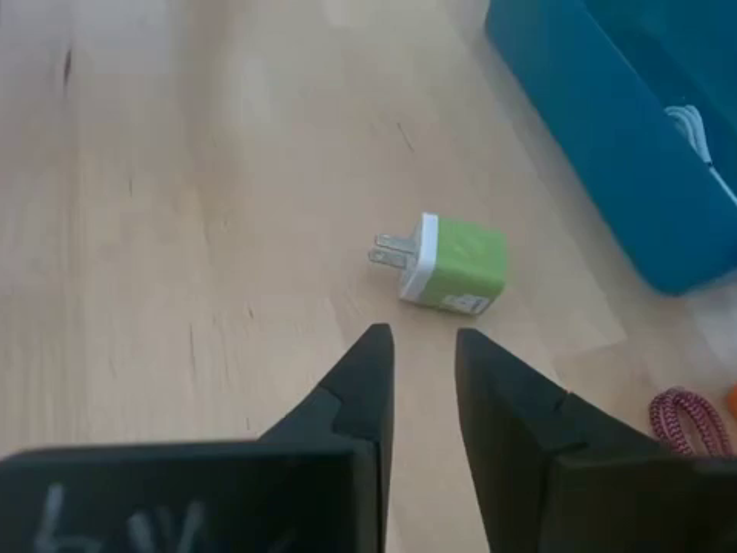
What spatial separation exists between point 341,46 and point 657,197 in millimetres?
203

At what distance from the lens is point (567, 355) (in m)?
0.229

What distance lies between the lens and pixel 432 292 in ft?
0.696

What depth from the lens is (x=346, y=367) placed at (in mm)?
82

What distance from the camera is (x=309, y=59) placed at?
29.6cm

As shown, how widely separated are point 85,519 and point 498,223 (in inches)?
9.72

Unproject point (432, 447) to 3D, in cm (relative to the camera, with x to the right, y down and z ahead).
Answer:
(2.5, 6.7, 19.4)

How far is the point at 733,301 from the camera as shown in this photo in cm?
27.1

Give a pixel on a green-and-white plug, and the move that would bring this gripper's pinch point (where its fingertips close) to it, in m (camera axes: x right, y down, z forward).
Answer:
(455,263), offset (0.020, -0.023, 0.093)

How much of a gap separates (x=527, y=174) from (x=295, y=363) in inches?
6.96

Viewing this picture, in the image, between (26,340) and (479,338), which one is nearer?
(479,338)

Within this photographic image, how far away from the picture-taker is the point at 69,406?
0.577ft

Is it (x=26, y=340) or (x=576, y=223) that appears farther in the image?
(x=576, y=223)

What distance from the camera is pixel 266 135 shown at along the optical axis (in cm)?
25.8

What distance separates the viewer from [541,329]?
0.234m

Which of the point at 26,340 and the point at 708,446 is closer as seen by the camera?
the point at 26,340

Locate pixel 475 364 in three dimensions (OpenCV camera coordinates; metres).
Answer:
(0.019, 0.015, 0.087)
